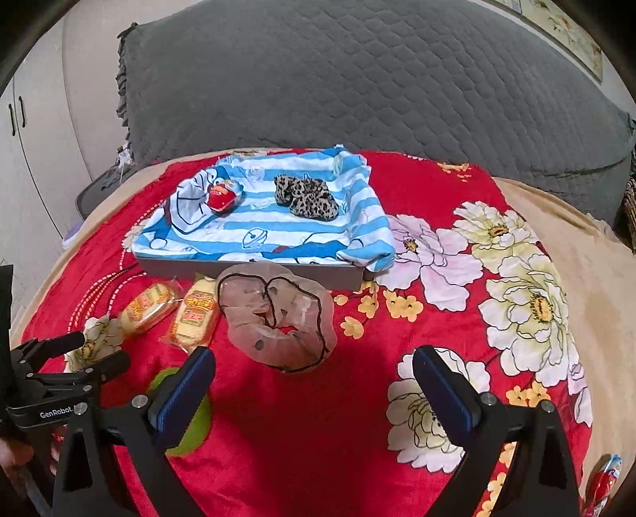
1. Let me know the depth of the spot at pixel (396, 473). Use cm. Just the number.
13.0
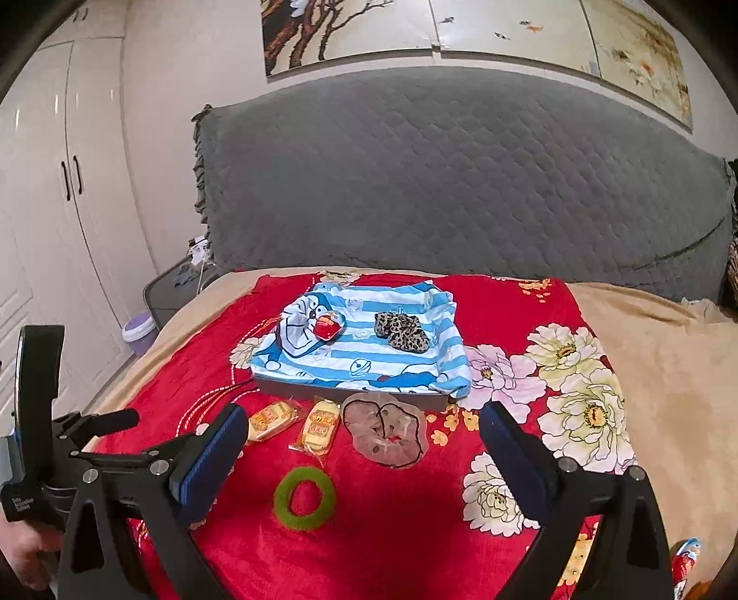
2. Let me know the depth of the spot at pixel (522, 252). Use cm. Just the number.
70.3
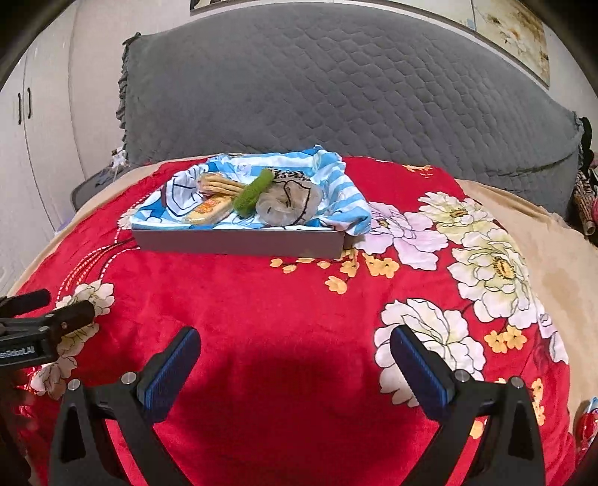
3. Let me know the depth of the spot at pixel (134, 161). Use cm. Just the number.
67.8
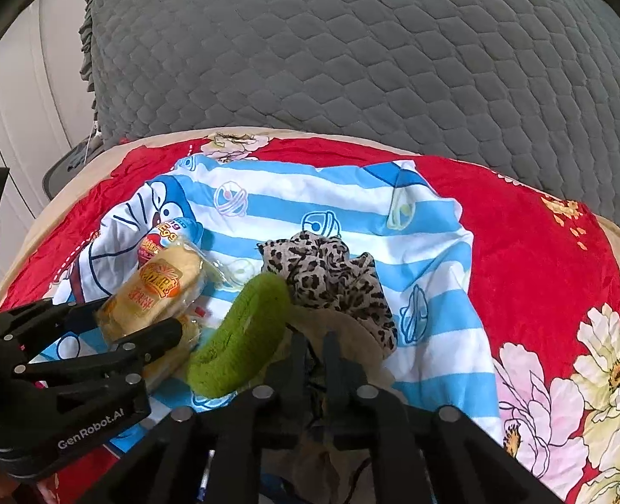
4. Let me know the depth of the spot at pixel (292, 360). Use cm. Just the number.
9.8
